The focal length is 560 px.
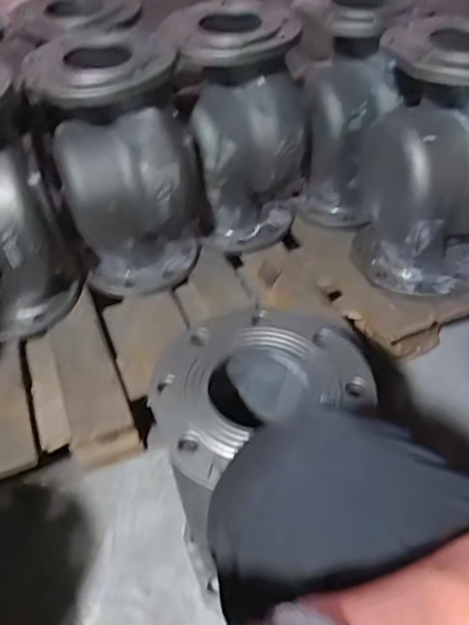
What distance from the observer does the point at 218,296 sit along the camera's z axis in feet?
3.32

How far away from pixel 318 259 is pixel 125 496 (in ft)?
1.76

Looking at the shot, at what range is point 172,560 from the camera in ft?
2.66

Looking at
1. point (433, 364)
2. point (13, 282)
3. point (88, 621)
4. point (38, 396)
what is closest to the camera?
point (88, 621)

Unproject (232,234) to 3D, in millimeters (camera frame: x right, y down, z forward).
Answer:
(-3, -146, 1053)

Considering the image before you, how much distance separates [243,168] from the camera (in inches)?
43.67

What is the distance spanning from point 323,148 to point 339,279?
0.752 feet

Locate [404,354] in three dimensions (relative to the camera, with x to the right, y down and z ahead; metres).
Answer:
(0.302, 0.074, 1.004)

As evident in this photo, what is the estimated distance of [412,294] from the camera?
936 millimetres

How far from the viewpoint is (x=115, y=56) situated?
2.454 ft

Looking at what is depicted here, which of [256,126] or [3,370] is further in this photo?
[256,126]

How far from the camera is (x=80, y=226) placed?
889 mm

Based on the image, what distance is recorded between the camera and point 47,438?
0.79 metres

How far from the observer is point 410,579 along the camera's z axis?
23.2cm

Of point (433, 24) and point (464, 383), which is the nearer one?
point (433, 24)

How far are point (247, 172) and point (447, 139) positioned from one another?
0.42 meters

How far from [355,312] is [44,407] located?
0.53 metres

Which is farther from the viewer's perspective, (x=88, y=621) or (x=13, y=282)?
(x=13, y=282)

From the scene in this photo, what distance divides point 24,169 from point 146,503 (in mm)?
519

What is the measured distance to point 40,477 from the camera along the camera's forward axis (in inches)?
34.26

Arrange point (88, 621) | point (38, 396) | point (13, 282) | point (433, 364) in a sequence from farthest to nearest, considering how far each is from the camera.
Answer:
point (433, 364), point (13, 282), point (38, 396), point (88, 621)

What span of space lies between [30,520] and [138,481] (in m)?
0.17

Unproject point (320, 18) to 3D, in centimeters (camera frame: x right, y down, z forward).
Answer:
(12.1, -41.5, 79.2)
